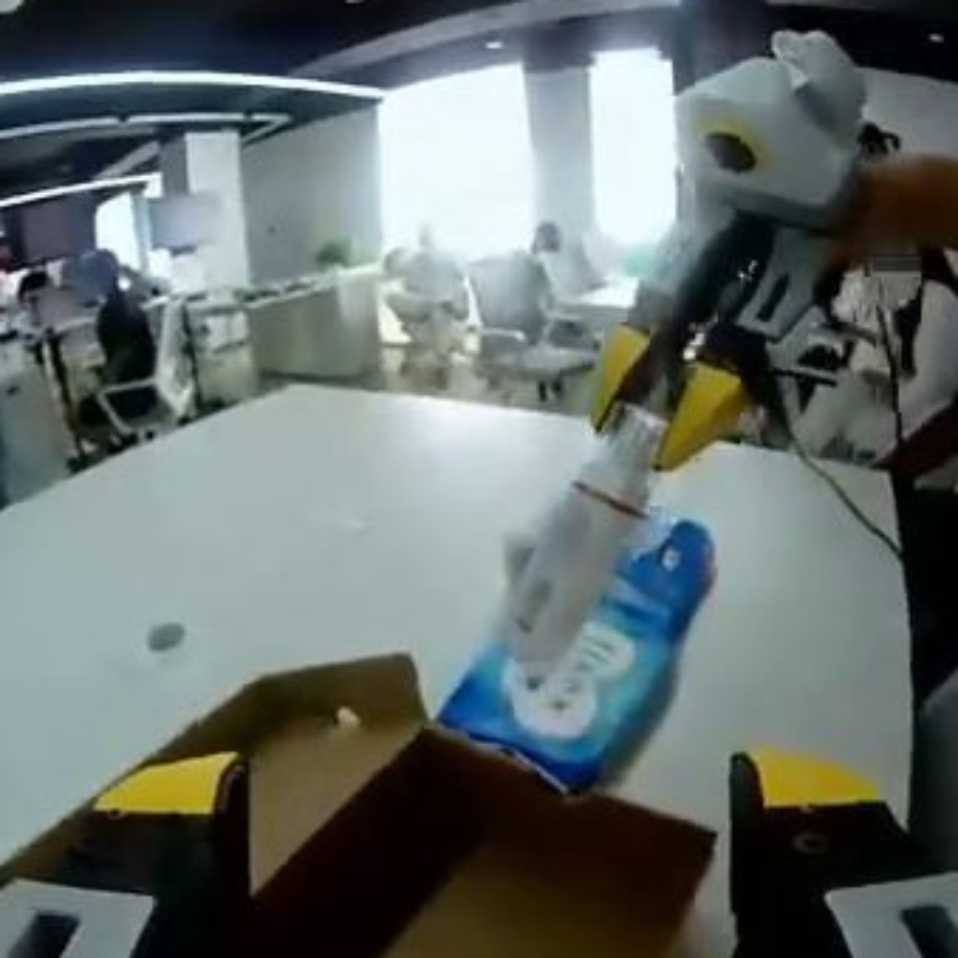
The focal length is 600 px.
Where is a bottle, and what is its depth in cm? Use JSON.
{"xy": [597, 515], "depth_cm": 24.5}
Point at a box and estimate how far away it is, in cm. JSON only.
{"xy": [459, 953], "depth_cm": 23.8}
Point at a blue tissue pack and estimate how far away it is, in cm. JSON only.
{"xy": [566, 722], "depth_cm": 35.4}
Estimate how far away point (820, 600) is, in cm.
48.8
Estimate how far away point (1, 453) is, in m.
2.039
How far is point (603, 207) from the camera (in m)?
4.502
